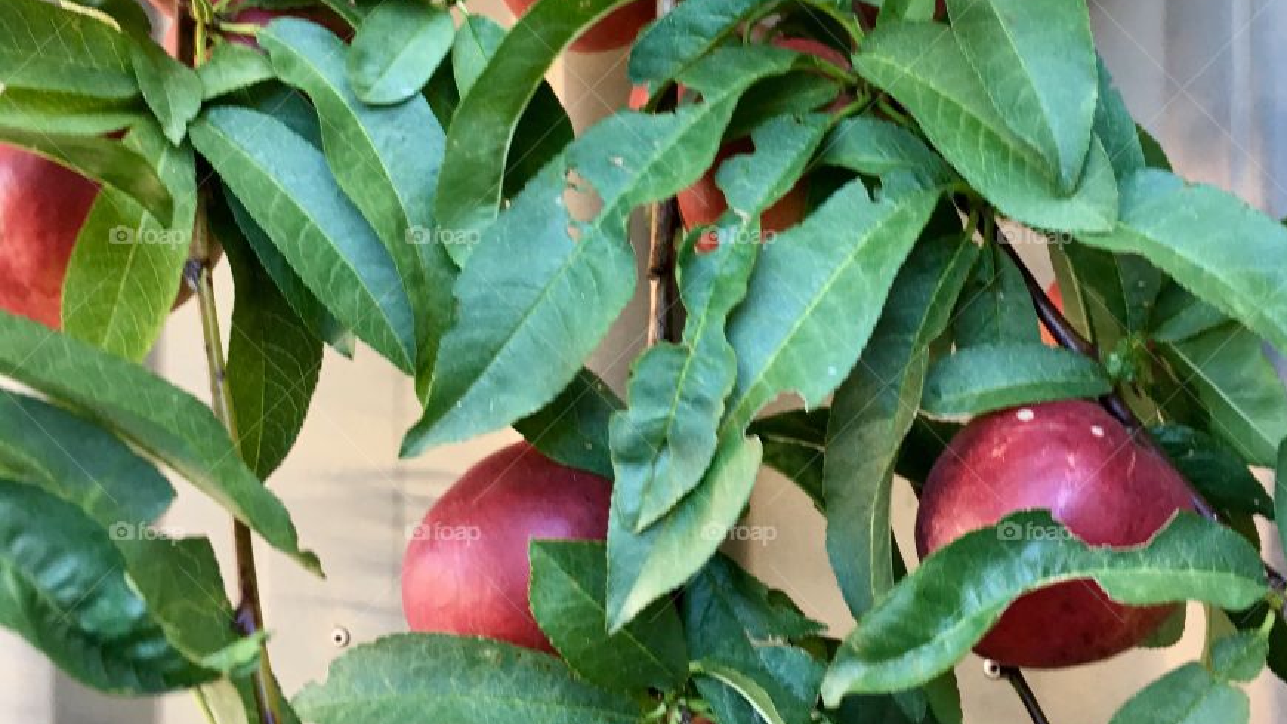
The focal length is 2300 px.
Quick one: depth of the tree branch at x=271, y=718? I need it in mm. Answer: I'd estimate 533 mm.
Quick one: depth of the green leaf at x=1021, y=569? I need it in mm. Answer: I'd estimate 509 mm.
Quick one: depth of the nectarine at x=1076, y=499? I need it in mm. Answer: I'd estimate 537 mm.
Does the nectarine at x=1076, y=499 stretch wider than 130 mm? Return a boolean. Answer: false
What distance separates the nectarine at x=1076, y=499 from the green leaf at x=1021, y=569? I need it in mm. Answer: I get 35 mm.
